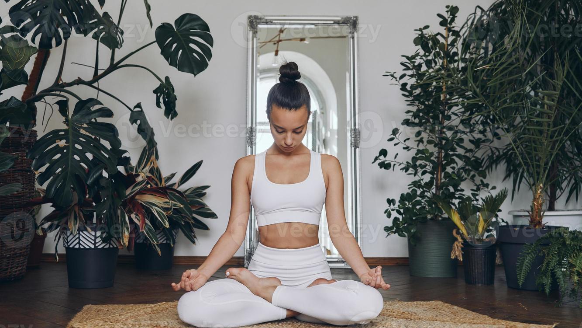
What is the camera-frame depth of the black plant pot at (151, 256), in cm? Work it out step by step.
Edges: (134, 256), (173, 256)
Real size across the view ≈ 24.8 cm
Size in pixels = 173 - 134 = 39 px
Focal length ≈ 530 px
Depth = focal length * real size / size in pixels = 530 * 24.8 / 39 = 337.0 cm
